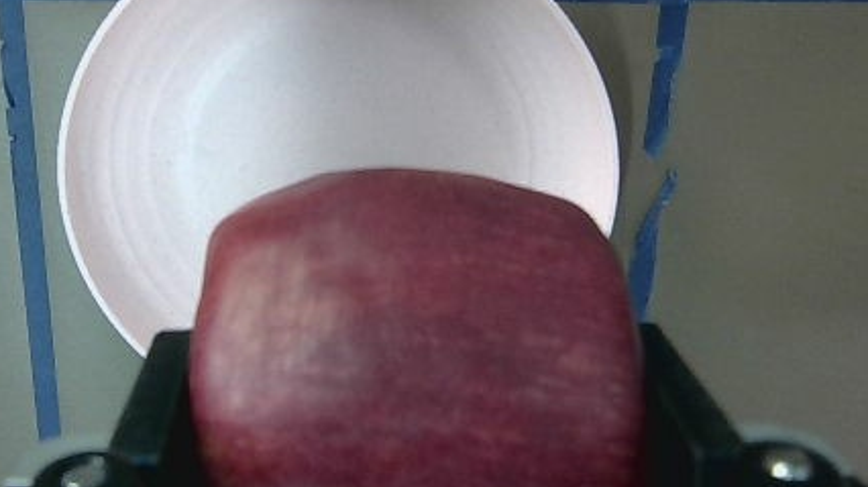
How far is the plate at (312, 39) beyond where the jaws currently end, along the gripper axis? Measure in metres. 0.20
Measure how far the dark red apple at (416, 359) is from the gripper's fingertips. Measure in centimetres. 4
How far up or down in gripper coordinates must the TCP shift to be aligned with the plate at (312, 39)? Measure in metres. up by 0.04
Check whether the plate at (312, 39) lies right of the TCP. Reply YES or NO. NO
